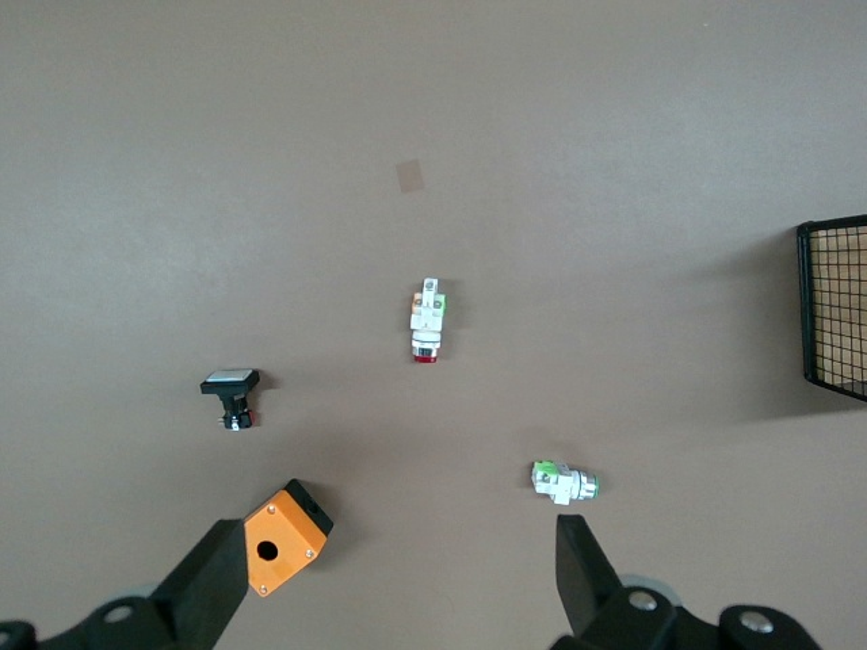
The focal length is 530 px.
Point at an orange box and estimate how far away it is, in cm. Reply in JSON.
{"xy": [283, 540], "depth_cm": 51.4}
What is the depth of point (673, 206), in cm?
50.8
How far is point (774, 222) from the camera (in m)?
0.503
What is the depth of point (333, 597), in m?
0.588
